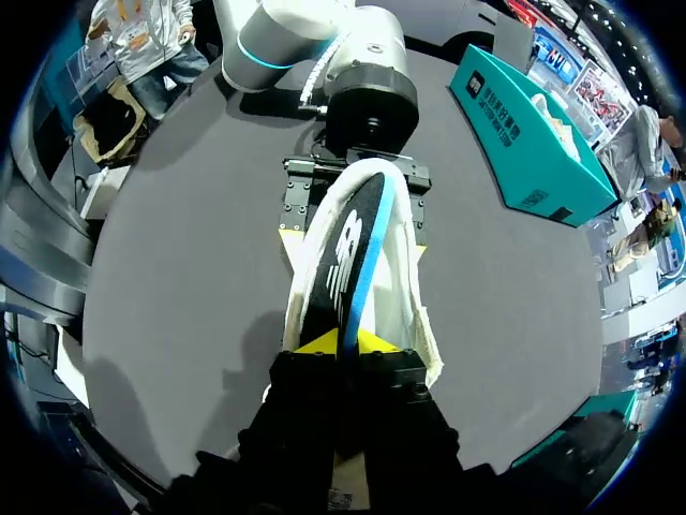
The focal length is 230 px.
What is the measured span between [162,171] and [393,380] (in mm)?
366

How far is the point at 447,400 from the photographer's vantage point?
0.179 m

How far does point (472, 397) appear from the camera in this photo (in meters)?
0.182

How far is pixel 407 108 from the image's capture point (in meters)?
0.129

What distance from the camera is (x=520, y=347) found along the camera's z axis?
20.9 centimetres

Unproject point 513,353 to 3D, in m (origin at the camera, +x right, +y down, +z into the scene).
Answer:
(0.208, 0.134, 0.205)

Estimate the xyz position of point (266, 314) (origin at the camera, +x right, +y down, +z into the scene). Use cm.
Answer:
(-7.5, 6.2, 19.3)

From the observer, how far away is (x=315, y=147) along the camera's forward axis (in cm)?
27.4

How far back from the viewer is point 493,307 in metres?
0.225

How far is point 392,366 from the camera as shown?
7.7cm

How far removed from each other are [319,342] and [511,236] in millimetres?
313

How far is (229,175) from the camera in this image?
0.799ft

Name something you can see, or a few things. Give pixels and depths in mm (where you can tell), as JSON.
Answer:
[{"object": "insole", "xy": [348, 259]}, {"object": "shoe", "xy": [406, 279], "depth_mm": 131}]

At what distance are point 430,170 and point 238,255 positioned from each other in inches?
10.41

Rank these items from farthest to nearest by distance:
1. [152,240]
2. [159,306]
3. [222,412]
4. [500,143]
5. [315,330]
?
[500,143], [152,240], [159,306], [222,412], [315,330]

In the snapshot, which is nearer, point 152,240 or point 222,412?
point 222,412

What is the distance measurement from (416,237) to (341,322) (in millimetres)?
111

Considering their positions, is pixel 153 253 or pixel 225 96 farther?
pixel 225 96
